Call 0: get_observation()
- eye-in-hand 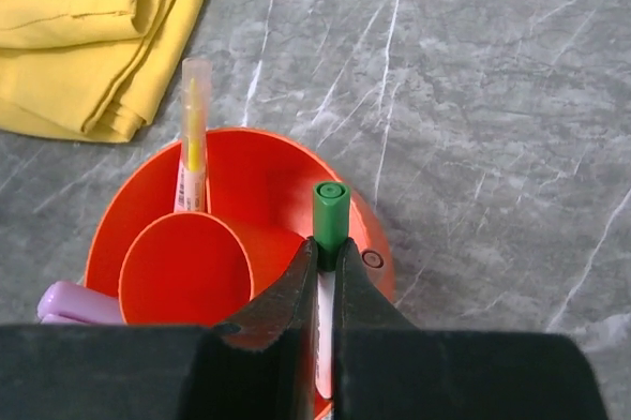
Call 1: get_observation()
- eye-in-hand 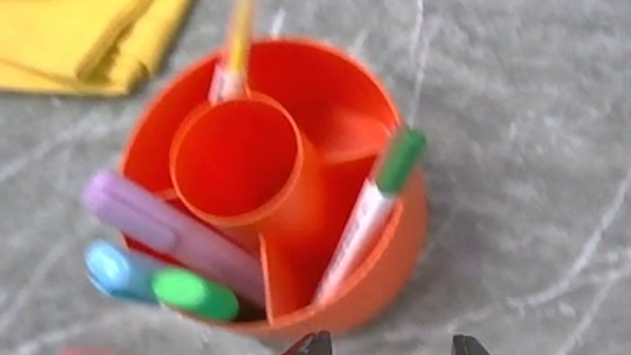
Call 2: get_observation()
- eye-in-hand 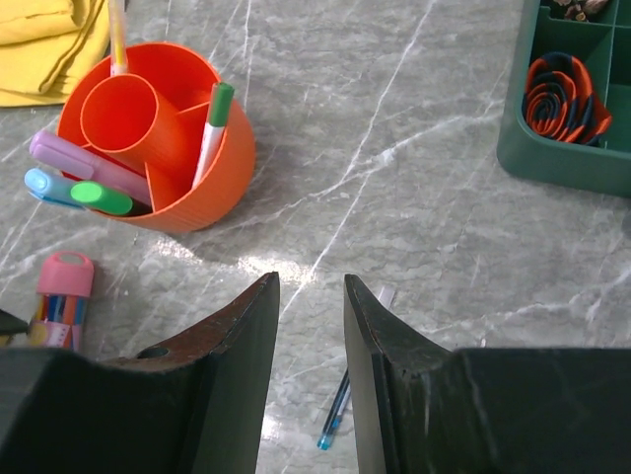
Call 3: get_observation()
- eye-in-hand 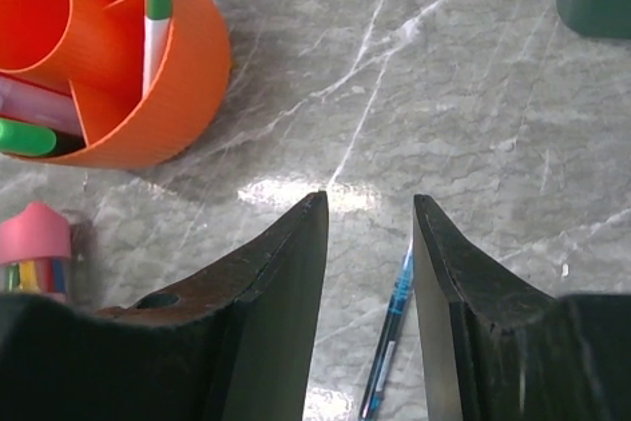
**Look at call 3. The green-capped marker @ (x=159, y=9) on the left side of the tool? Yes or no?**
Yes.

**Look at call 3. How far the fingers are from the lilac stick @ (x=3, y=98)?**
I'd put it at 267 mm.

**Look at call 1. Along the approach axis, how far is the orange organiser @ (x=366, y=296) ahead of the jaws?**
Around 124 mm to go.

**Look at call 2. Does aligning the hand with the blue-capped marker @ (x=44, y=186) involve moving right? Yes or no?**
No.

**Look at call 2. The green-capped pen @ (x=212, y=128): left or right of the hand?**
I'm going with left.

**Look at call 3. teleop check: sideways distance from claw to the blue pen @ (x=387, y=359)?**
6 mm to the right.

